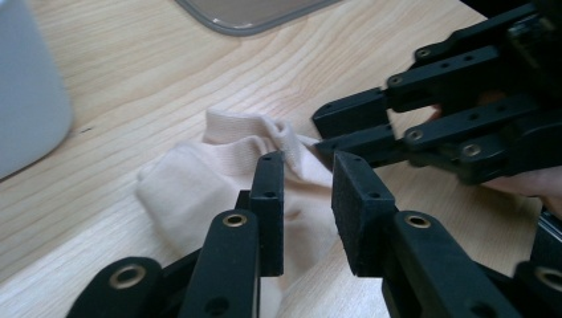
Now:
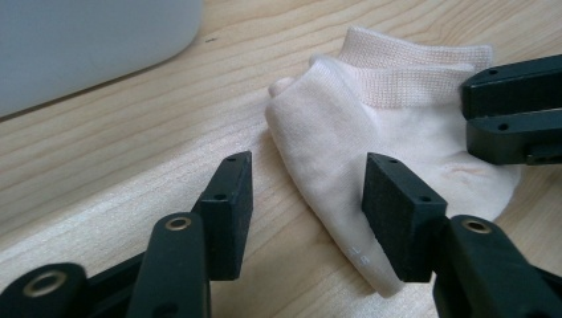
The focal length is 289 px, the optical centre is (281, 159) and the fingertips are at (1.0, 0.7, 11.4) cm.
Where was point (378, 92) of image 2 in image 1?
[233, 162]
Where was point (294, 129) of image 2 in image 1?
[161, 206]
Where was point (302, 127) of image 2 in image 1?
[169, 203]
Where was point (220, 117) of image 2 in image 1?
[98, 202]
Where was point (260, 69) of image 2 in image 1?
[136, 150]
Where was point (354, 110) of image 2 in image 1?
[211, 180]
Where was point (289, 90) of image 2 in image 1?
[152, 175]
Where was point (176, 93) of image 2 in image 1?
[54, 187]
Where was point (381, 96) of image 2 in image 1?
[236, 165]
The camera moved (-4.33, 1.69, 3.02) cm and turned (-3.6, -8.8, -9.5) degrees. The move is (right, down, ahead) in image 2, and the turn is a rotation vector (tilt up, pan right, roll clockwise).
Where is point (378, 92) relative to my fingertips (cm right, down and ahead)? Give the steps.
Same point in image 1: (233, 162)
Lens distortion: small
Corrected for the turn = (233, 162) rotated by (3.6, 8.8, 9.5) degrees = (279, 140)
Parallax in x = 279 - 378 = -99 px
Pixels from centre = 279 - 281 = -2 px
Depth = (focal length * move right - pixels from centre * move ahead) / parallax = (289 * (-4.33) - (-2) * 3.02) / (-99) = (-1251.37 - (-6.04)) / (-99) = -1245.33 / (-99) = 12.6 cm
Right of the camera = (x - centre x) * depth / focal length = (378 - 281) * 12.6 / 289 = 4.2 cm
Down from the camera = (y - centre y) * depth / focal length = (92 - 159) * 12.6 / 289 = -2.9 cm
Offset = (right, down, depth) - fingertips = (4.2, -2.9, 12.6) - (1.0, 0.7, 11.4) = (3.2, -3.6, 1.2) cm
Between the fingers? no
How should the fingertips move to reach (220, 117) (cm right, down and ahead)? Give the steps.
Same point in image 1: (98, 202)
Lens distortion: small
Corrected for the turn = (98, 202) rotated by (3.6, 8.8, 9.5) degrees = (153, 156)
Parallax in x = 153 - 220 = -67 px
Pixels from centre = 153 - 281 = -128 px
Depth = (focal length * move right - pixels from centre * move ahead) / parallax = (289 * (-4.33) - (-128) * 3.02) / (-67) = (-1251.37 - (-386.56)) / (-67) = -864.81 / (-67) = 12.9 cm
Right of the camera = (x - centre x) * depth / focal length = (220 - 281) * 12.9 / 289 = -2.7 cm
Down from the camera = (y - centre y) * depth / focal length = (117 - 159) * 12.9 / 289 = -1.9 cm
Offset = (right, down, depth) - fingertips = (-2.7, -1.9, 12.9) - (1.0, 0.7, 11.4) = (-3.7, -2.6, 1.5) cm
Between the fingers? no
